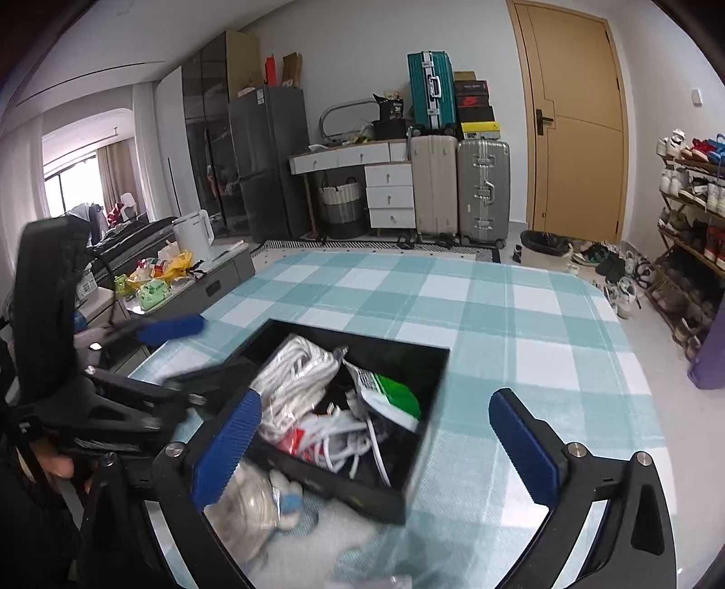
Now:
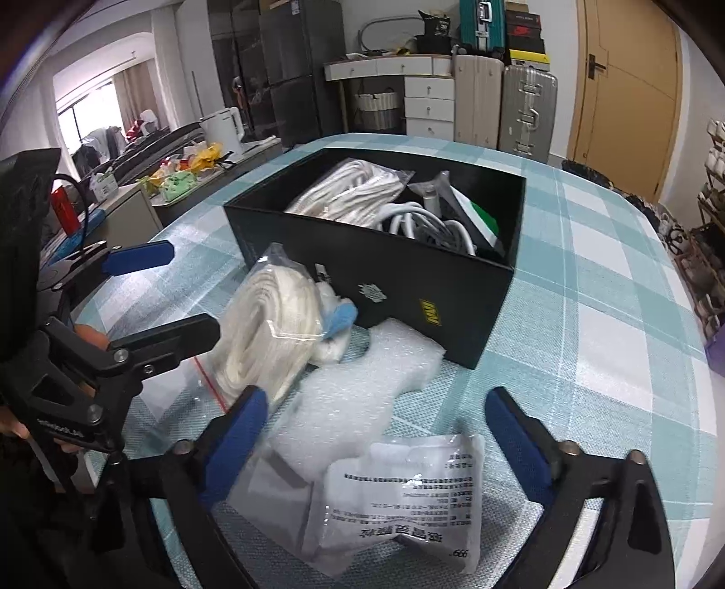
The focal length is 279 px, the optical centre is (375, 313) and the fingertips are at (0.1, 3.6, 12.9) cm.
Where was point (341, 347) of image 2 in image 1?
[295, 519]
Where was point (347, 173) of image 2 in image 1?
[289, 356]
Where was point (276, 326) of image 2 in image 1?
[243, 519]
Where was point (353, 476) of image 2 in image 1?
out of view
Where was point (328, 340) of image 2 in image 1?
[285, 514]
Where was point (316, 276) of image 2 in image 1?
[268, 467]
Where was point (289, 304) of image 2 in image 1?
[251, 506]
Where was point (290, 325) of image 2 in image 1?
[252, 518]
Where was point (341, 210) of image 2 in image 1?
[284, 400]
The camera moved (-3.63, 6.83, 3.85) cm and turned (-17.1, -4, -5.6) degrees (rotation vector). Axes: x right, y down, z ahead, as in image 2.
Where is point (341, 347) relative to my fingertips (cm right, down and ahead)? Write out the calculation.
Same point in image 1: (295, 519)
Lens distortion: too large to triangulate
Estimated depth ≈ 14.8 cm
Right of the camera = (x − centre x) × depth ÷ focal length = (341 − 375) × 14.8 ÷ 279 = -1.8 cm
Down from the camera = (y − centre y) × depth ÷ focal length = (347 − 313) × 14.8 ÷ 279 = 1.8 cm
Offset = (right, down, depth) − fingertips = (-1.8, 1.8, 14.8) − (0.1, 3.6, 12.9) = (-1.9, -1.8, 1.9) cm
Between the fingers? no
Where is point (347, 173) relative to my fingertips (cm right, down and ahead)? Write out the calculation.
Same point in image 1: (289, 356)
Lens distortion: too large to triangulate
Estimated depth ≈ 19.3 cm
Right of the camera ≈ -2.2 cm
Down from the camera ≈ -10.7 cm
Offset = (right, down, depth) − fingertips = (-2.2, -10.7, 19.3) − (0.1, 3.6, 12.9) = (-2.3, -14.3, 6.4) cm
Between the fingers? no
